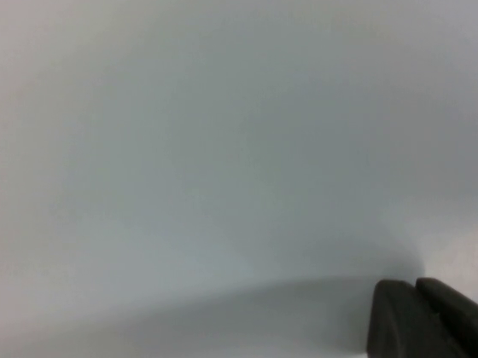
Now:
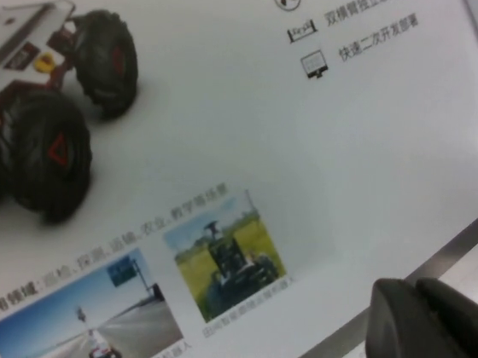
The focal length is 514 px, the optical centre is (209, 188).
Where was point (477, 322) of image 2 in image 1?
on the gripper
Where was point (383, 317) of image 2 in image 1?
on the gripper
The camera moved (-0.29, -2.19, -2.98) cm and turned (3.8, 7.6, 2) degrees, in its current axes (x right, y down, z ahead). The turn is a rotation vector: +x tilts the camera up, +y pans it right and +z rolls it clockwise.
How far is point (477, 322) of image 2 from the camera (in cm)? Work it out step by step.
Same point in image 1: it moves with the camera, so can't triangulate
Depth ≈ 8.9 cm
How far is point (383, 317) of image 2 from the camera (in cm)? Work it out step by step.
Same point in image 1: it moves with the camera, so can't triangulate
Depth ≈ 10.2 cm
